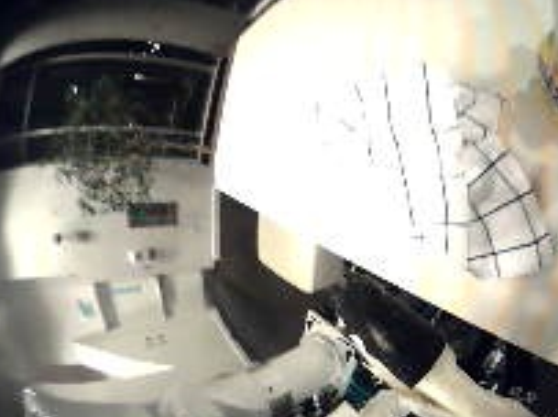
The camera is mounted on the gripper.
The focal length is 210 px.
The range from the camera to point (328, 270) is 104.3 centimetres.
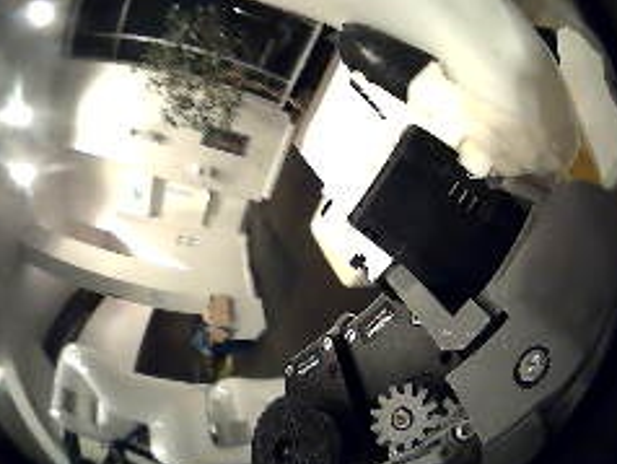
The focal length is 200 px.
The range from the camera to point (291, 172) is 294.7 centimetres.
